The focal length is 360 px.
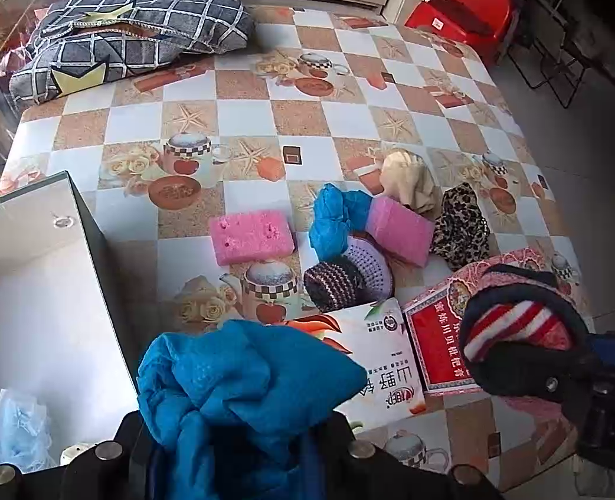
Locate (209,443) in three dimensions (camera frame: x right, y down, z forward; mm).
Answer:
(-21, 44, 71)

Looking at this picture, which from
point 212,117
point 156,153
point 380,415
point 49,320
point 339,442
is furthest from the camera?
point 212,117

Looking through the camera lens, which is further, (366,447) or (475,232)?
(475,232)

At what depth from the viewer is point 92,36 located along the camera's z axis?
0.331m

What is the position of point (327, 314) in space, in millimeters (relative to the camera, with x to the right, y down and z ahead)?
(15, 47, 261)

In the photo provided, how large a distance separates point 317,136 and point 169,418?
38.6 cm

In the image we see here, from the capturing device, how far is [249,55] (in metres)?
0.463

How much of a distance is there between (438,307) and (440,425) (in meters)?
0.148

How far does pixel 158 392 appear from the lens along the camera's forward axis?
0.078 meters

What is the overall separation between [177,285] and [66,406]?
0.148 metres

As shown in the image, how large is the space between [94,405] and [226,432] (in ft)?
0.786

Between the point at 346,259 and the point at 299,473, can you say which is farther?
the point at 346,259

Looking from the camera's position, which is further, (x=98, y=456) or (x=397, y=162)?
(x=397, y=162)

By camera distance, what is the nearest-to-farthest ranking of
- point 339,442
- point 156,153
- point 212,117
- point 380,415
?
point 339,442 → point 380,415 → point 156,153 → point 212,117

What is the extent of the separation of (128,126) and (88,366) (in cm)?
27.2

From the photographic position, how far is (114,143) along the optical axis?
352mm

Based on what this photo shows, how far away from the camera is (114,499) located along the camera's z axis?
5.4cm

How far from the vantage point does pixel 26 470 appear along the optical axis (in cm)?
17.0

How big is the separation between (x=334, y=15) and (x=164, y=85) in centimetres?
34.1

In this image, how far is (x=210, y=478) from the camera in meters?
0.066

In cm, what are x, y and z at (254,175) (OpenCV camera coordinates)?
(-5.3, -7.8, 37.2)

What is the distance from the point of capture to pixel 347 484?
0.071 meters

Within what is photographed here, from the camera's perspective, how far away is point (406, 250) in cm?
34.4
